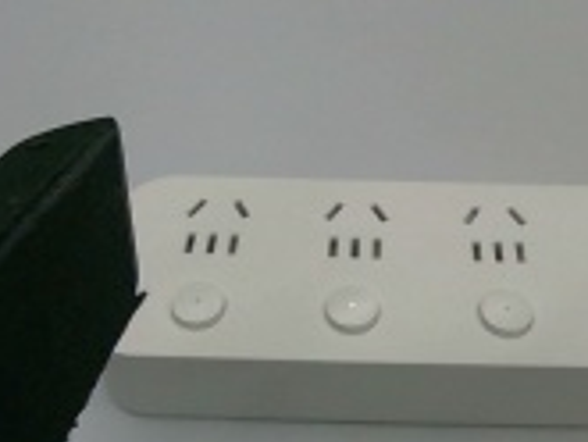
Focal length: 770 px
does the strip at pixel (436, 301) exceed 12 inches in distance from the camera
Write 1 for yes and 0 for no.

0

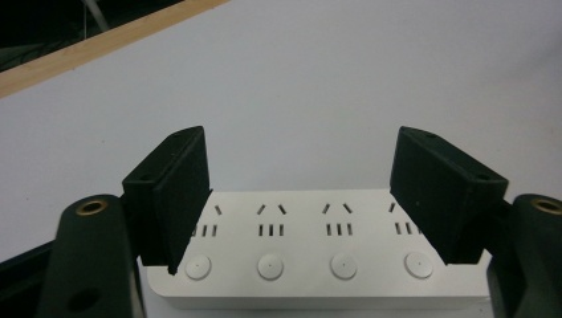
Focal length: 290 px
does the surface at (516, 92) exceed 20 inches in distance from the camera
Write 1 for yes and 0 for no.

0

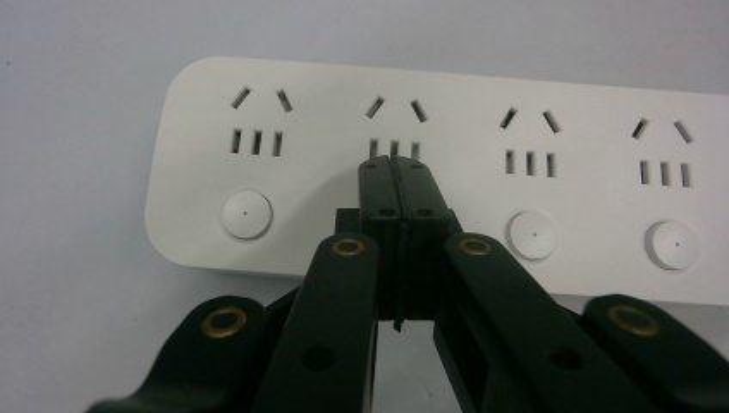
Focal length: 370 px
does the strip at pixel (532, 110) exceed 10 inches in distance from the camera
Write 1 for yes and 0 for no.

0

